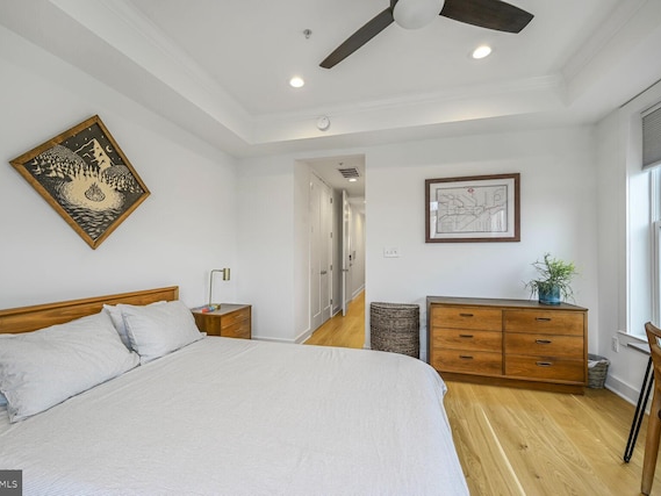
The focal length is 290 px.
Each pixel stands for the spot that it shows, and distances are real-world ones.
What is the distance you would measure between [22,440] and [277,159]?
3.27 meters

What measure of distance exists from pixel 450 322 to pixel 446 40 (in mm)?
2279

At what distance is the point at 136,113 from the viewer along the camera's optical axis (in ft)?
7.63

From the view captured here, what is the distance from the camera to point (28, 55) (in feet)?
5.30

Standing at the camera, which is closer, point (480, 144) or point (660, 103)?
point (660, 103)

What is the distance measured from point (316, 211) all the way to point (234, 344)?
2.78 meters

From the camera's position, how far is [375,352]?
6.50 feet

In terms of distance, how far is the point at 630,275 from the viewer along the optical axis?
2541 millimetres

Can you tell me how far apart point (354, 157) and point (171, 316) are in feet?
8.74

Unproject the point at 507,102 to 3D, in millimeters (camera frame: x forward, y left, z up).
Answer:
(2718, -1576, 1308)

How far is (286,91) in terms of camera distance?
2.74 metres

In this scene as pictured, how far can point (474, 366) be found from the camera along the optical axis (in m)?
2.72

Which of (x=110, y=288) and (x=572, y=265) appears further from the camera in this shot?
(x=572, y=265)

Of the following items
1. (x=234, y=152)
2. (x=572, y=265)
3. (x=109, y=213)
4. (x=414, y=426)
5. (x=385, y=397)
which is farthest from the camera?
(x=234, y=152)

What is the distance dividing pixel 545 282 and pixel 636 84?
1633 millimetres

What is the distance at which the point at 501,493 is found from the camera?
4.97 ft

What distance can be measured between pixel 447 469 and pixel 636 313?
2662 mm

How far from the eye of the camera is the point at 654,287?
8.09 ft

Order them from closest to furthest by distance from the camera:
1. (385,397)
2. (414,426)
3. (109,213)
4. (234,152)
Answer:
(414,426)
(385,397)
(109,213)
(234,152)

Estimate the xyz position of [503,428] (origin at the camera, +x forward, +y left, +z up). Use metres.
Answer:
(2.07, -1.18, -1.23)

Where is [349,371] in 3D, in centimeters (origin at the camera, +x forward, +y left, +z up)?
(165, -10, -69)

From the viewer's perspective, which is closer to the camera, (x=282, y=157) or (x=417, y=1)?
(x=417, y=1)

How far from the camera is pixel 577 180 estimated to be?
3015 mm
